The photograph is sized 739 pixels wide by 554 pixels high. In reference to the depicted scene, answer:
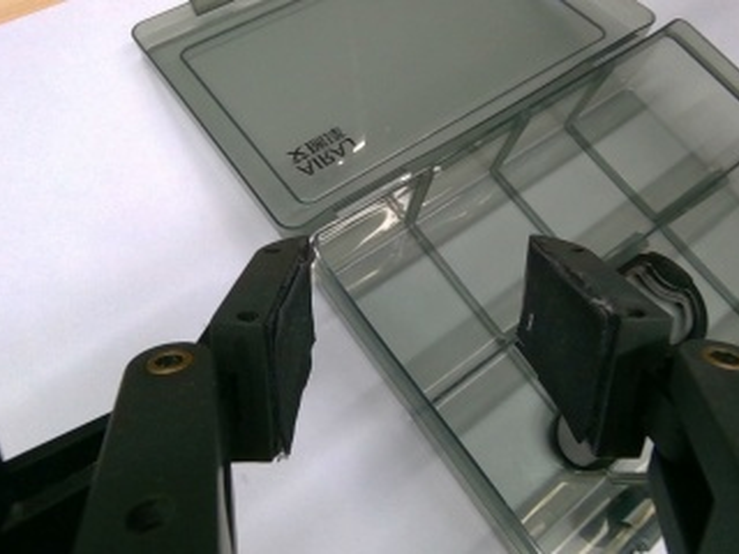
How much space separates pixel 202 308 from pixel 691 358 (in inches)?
6.50

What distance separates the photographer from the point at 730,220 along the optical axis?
0.742 feet

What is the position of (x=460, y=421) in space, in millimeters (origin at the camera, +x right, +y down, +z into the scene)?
(34, 53, 184)

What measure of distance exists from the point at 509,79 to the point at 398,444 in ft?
0.58

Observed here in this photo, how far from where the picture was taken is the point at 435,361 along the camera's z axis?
0.629 ft

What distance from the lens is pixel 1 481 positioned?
6.1cm

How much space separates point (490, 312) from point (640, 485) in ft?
0.27

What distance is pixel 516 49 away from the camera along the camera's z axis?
9.85 inches

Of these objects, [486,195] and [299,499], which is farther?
[486,195]

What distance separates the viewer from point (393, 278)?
0.20m

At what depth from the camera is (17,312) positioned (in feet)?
0.61

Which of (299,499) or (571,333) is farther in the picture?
(299,499)

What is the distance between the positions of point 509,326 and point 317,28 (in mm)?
168

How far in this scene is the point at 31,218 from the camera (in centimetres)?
20.0

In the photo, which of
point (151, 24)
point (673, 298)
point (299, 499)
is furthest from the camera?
point (151, 24)

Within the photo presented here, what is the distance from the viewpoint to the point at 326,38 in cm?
24.1

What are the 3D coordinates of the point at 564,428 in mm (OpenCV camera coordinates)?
(72, 56, 183)

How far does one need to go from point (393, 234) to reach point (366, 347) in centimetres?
4.9

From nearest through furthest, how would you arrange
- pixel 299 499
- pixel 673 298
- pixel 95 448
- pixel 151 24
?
pixel 95 448 < pixel 299 499 < pixel 673 298 < pixel 151 24

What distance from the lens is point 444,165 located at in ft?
0.60

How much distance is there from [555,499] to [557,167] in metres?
0.14

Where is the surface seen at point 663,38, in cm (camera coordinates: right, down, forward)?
(13.1, -10.6, 21.7)

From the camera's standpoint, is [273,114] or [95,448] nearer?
[95,448]
